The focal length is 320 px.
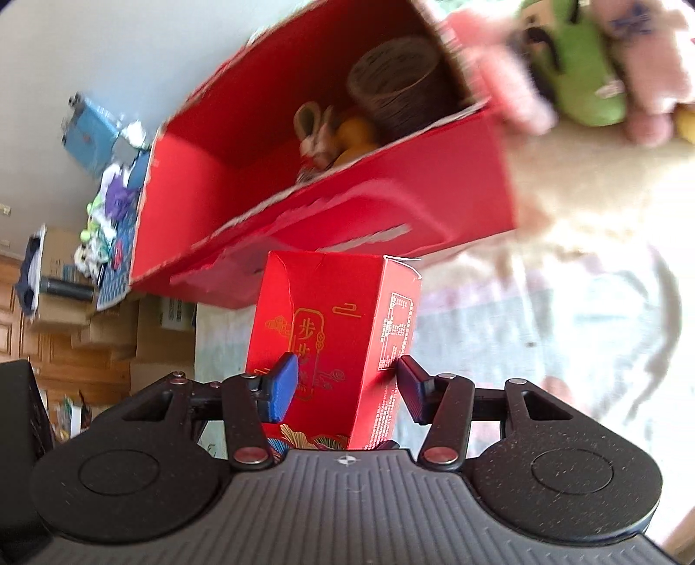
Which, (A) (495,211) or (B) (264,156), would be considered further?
(B) (264,156)

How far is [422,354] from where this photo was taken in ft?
0.613

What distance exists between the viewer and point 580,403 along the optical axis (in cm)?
13.1

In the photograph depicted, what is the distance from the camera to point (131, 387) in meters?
1.701

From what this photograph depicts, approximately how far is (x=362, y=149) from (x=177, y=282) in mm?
155

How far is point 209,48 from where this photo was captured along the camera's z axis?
1.598 feet

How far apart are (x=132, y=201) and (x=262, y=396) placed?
763 millimetres

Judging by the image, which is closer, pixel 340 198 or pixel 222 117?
pixel 340 198

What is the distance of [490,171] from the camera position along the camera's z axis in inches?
4.66

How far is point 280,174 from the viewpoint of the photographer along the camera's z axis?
0.959 feet

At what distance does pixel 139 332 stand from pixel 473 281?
3.674ft

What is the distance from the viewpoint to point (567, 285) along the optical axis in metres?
0.150

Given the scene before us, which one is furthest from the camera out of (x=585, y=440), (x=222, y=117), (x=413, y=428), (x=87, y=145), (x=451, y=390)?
(x=87, y=145)

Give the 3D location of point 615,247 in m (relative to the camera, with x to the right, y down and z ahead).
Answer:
(0.158, -0.021, 0.139)

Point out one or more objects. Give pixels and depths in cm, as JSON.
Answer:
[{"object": "large open red box", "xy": [391, 209], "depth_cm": 14.0}, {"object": "small red carton", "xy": [330, 330], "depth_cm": 12.2}]

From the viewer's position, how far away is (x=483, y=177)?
0.121 m

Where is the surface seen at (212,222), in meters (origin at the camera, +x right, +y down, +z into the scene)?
(-0.127, -0.058, 0.285)

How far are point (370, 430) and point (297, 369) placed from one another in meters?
0.039
